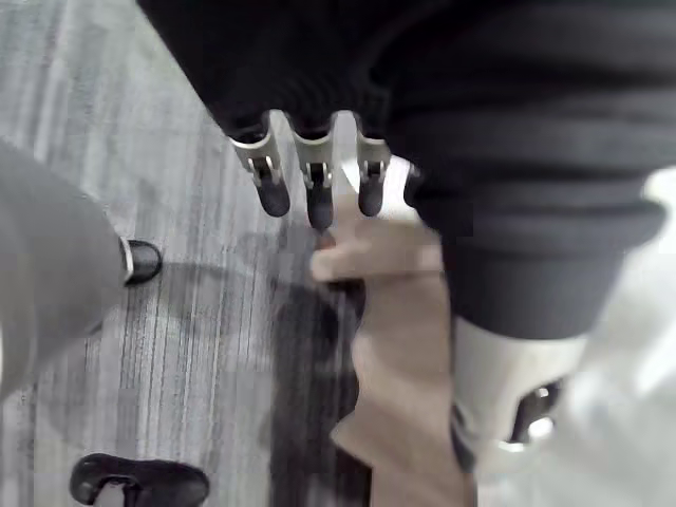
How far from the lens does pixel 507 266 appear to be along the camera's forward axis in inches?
2.48

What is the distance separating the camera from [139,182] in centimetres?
49.1

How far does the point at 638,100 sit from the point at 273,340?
0.568 meters

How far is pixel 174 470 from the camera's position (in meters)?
0.518

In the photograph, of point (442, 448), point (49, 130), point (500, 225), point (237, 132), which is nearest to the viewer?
point (500, 225)

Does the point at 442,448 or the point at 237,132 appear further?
the point at 442,448

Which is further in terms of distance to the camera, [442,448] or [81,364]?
[81,364]

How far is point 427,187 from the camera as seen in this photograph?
0.216 feet

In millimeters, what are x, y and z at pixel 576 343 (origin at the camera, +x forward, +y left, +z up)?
(70, -50, -18)

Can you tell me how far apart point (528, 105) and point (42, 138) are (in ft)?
2.058

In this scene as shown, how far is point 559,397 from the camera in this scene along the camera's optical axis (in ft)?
0.272

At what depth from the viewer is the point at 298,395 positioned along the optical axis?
574 millimetres

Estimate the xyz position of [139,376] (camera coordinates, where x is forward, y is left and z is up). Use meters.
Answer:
(0.504, 0.323, -0.178)

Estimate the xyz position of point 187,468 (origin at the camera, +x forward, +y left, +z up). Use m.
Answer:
(0.523, 0.258, -0.334)

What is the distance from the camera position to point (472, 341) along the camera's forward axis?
0.079 m

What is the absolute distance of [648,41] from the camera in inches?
1.50

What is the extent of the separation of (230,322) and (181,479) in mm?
260

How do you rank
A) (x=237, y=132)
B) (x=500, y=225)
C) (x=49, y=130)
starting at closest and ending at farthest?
(x=500, y=225) → (x=237, y=132) → (x=49, y=130)

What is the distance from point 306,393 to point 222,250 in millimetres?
292

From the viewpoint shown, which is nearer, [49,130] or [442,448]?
[442,448]

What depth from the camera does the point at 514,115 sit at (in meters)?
0.046

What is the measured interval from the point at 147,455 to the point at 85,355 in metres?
0.184

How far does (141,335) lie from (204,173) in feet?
0.898
